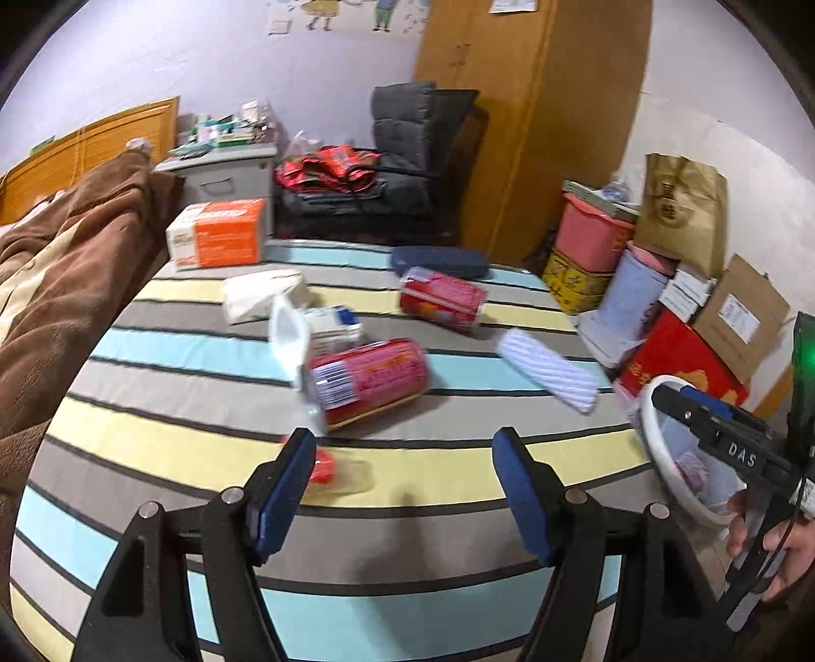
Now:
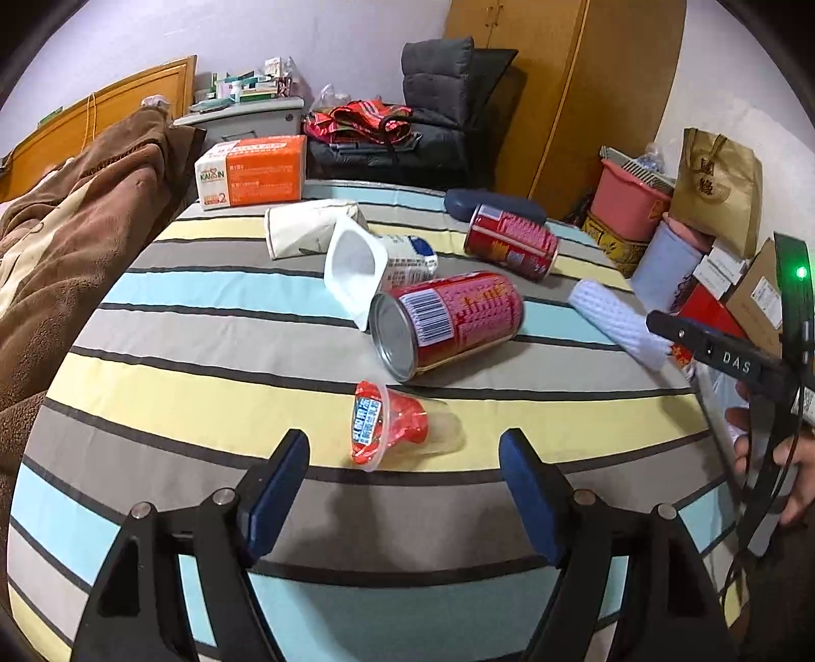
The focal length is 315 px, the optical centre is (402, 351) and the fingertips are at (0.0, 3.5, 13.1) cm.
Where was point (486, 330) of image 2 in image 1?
[392, 392]
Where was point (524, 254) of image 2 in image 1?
[450, 311]
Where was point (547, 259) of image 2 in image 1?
[473, 315]
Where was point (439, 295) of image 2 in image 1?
[348, 365]
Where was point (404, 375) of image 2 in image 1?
[325, 429]
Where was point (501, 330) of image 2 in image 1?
[408, 390]
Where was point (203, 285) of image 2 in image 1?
[174, 347]
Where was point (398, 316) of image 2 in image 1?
[314, 384]
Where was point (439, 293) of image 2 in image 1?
[348, 364]
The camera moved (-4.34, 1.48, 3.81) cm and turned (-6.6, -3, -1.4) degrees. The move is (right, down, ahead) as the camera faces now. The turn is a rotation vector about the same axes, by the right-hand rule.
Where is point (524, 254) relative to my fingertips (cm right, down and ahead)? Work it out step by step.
Same point in image 1: (450, 311)
Lens distortion: too large to triangulate
Depth ≈ 25.3 cm
Right of the camera ≈ 10.7 cm
Down from the camera ≈ -8.5 cm
Offset = (right, down, depth) - fingertips = (10.7, -8.5, 25.3) - (0.0, 3.5, 13.1) = (10.7, -12.0, 12.2) cm
Would closing now pinch that exact spot? no
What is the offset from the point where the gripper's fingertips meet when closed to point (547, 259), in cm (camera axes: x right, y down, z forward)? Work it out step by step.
Same point in image 1: (473, 315)
Lens distortion: too large to triangulate
Depth ≈ 24.8 cm
Right of the camera ≈ 12.8 cm
Down from the camera ≈ -8.1 cm
Offset = (right, down, depth) - fingertips = (12.8, -8.1, 24.8) - (0.0, 3.5, 13.1) = (12.8, -11.6, 11.7) cm
Would closing now pinch that exact spot? no
